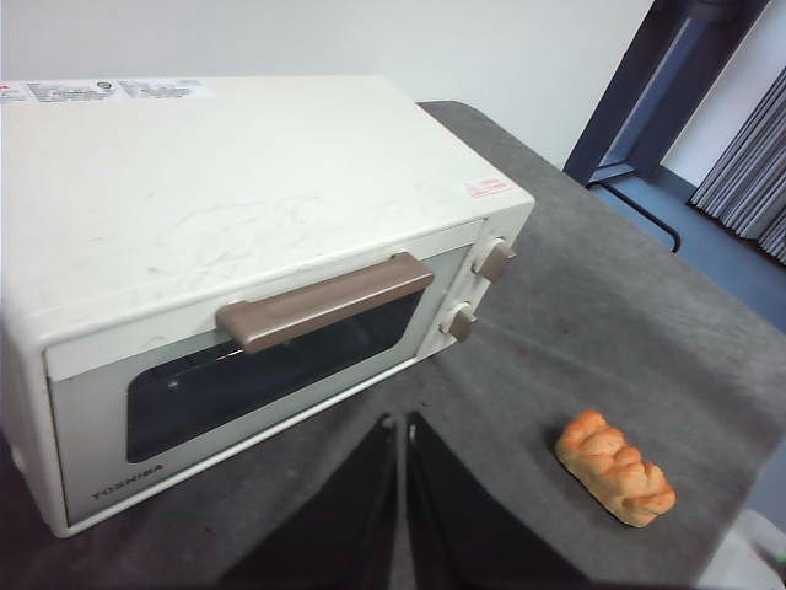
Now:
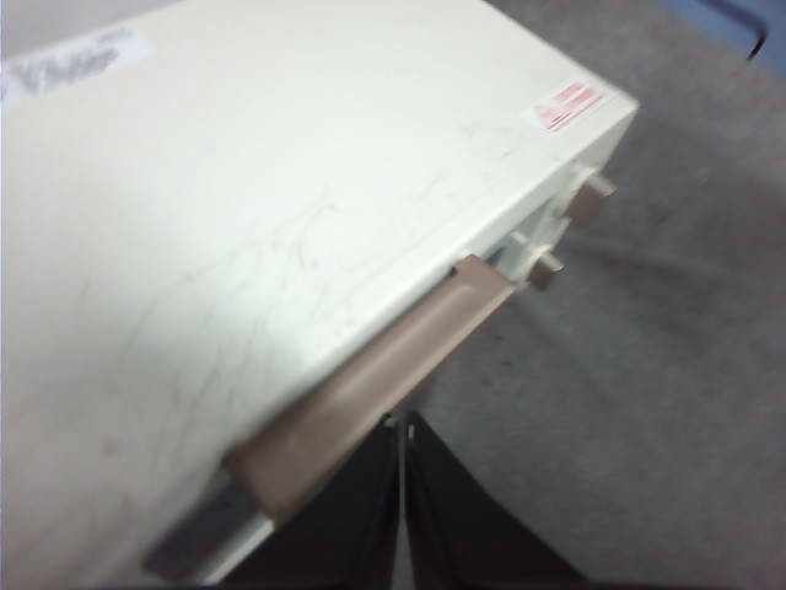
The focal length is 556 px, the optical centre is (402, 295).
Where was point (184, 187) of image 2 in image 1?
[224, 164]
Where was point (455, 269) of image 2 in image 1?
[394, 256]
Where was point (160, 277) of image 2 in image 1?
[199, 202]
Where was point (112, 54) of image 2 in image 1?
[187, 91]
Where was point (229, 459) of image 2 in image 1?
[221, 309]
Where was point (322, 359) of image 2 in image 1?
[296, 268]
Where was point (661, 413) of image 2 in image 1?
[547, 464]
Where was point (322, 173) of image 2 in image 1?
[315, 180]
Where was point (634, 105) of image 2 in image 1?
[533, 199]
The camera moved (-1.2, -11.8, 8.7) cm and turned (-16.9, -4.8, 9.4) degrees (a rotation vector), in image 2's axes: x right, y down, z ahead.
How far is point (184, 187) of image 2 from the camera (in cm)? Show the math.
Match in image 1: (224, 164)
Lens distortion: small
Corrected for the turn = (224, 164) rotated by (16.9, 4.8, -9.4) degrees = (222, 11)
Shift in y = 11 - 187 = -176 px
Pixels from centre = 11 - 295 = -284 px
Depth = (focal length * move down - pixels from centre * move ahead) / shift = (556 * (-11.8) - (-284) * 8.7) / (-176) = (-6560.8 - (-2470.8)) / (-176) = -4090 / (-176) = 23.2 cm
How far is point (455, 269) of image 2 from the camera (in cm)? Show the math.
Match in image 1: (394, 256)
Lens distortion: small
Corrected for the turn = (394, 256) rotated by (16.9, 4.8, -9.4) degrees = (421, 81)
Shift in y = 81 - 269 = -188 px
Pixels from centre = 81 - 295 = -214 px
Depth = (focal length * move down - pixels from centre * move ahead) / shift = (556 * (-11.8) - (-214) * 8.7) / (-188) = (-6560.8 - (-1861.8)) / (-188) = -4699 / (-188) = 25.0 cm
